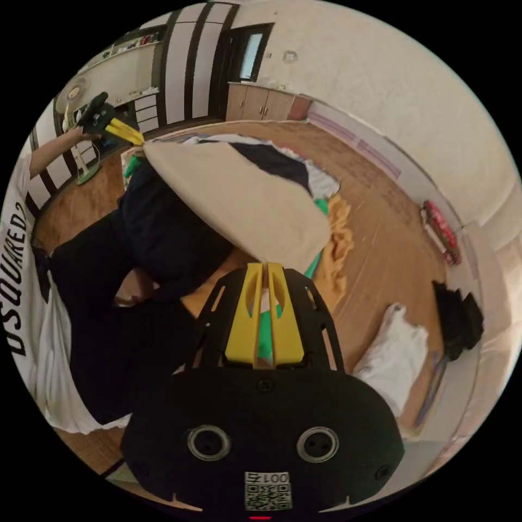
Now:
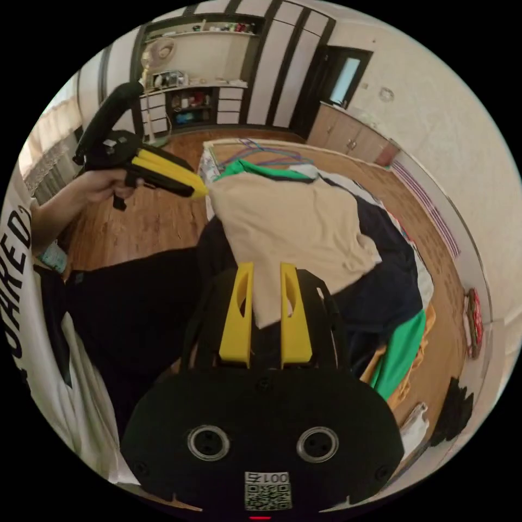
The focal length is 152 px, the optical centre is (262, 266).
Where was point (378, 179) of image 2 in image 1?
[287, 130]
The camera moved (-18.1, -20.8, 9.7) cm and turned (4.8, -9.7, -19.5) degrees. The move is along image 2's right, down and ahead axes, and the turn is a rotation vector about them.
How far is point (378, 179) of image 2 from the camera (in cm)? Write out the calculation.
Match in image 1: (287, 130)
Lens distortion: too large to triangulate
Depth ≈ 85.4 cm
